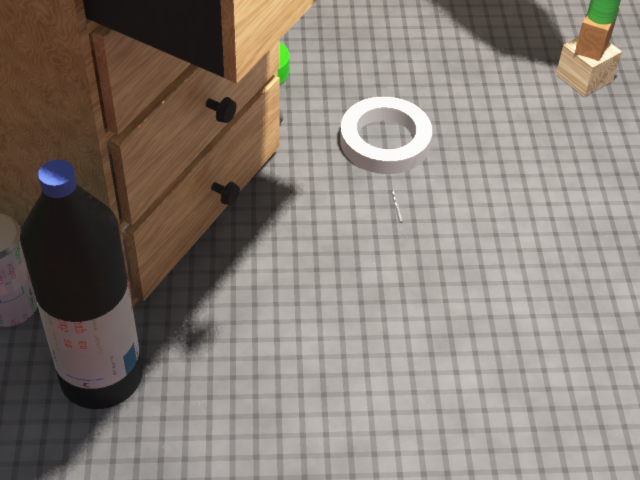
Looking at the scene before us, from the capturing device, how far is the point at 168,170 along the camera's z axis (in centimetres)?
115.4

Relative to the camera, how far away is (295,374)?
119.0 cm

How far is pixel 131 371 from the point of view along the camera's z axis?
1.142 metres

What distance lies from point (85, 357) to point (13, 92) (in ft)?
0.862

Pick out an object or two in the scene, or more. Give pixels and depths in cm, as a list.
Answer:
- cube (587, 68): 145.3 cm
- bottle (82, 290): 100.3 cm

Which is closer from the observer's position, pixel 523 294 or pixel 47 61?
pixel 47 61

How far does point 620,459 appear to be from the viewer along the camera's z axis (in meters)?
1.136

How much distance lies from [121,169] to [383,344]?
35.0 centimetres

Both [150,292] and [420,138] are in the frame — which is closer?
[150,292]

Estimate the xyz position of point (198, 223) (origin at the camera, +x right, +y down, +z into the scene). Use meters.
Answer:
(-0.139, -0.019, 1.274)

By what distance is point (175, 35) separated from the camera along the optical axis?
896mm

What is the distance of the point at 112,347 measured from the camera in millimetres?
1086

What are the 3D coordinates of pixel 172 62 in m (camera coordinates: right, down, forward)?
(-0.141, -0.170, 1.068)

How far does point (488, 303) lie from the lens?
1.259 meters

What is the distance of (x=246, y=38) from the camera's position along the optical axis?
875mm

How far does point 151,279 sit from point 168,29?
39.8 centimetres

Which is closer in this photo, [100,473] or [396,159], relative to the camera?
[100,473]

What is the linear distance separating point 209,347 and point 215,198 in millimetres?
182
